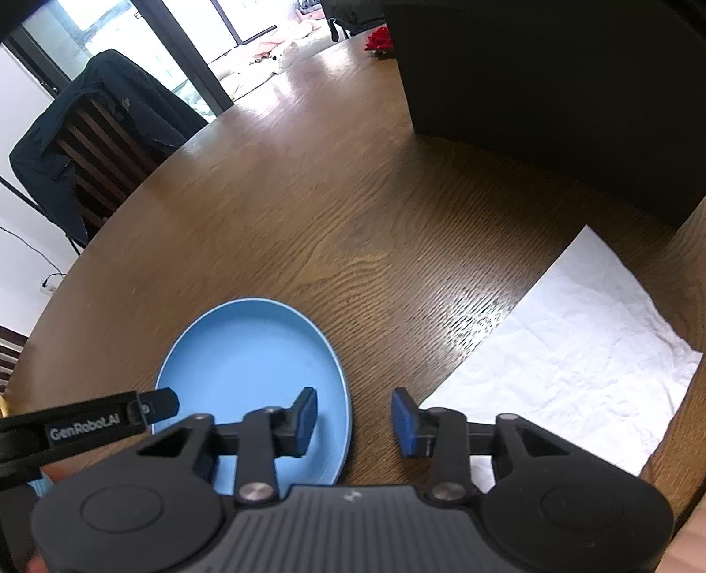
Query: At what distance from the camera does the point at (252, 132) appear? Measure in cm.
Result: Close to 32.6 cm.
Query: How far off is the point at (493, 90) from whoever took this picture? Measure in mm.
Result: The point at (493, 90) sits about 170 mm away.
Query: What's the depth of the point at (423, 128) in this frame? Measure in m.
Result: Looks like 0.245 m.
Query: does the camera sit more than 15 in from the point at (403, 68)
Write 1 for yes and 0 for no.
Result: 0
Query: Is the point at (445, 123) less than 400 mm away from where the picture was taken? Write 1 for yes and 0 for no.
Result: 1
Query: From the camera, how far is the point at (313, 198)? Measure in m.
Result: Looks like 0.256 m.
